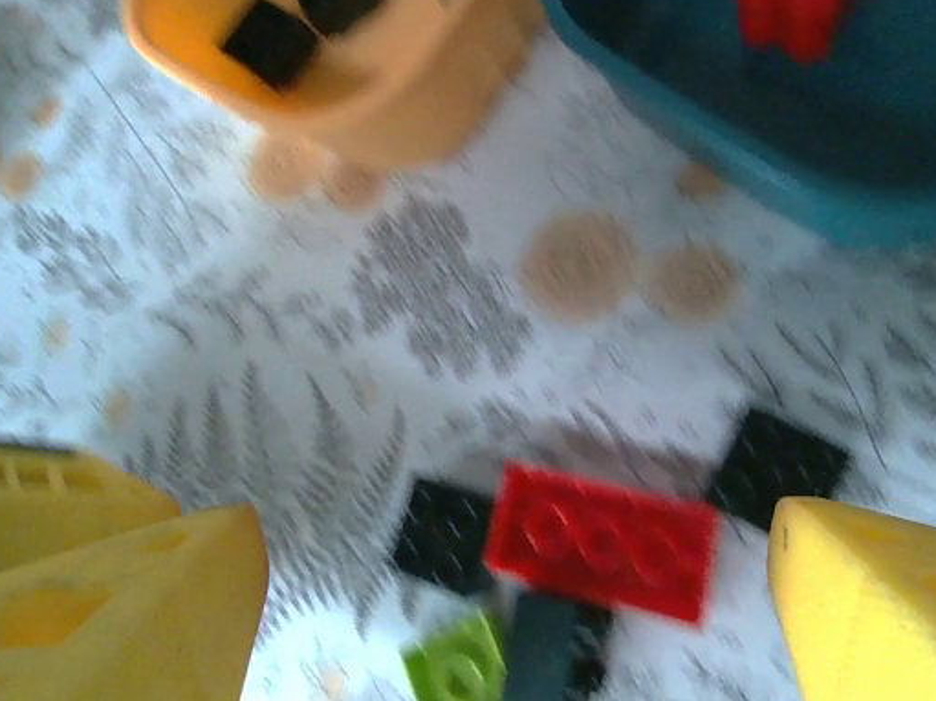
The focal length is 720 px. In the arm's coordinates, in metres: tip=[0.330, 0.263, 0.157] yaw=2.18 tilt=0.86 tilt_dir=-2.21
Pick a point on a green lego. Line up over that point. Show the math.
Green lego: at (457, 668)
Spot straight below the gripper: (665, 537)
Error right in the image ≈ -0.070 m
Error up in the image ≈ -0.037 m
Image right, in the arm's axes = (cos(yaw), sin(yaw)) = (cos(2.18), sin(2.18)) = (-0.572, 0.820)
Image up, in the arm's axes = (-sin(yaw), cos(yaw)) = (-0.820, -0.572)
Move = error right × image right + error up × image up = -0.070 × (-0.572, 0.820) + (-0.037) × (-0.820, -0.572) = (0.070, -0.036) m
Target = tip + move = (0.330, 0.263) + (0.070, -0.036) = (0.400, 0.227) m
Distance to move = √(0.070² + (-0.036)²) = 0.079 m
Lined up already (within 0.02 m)? 0.079 ≥ 0.02, so no
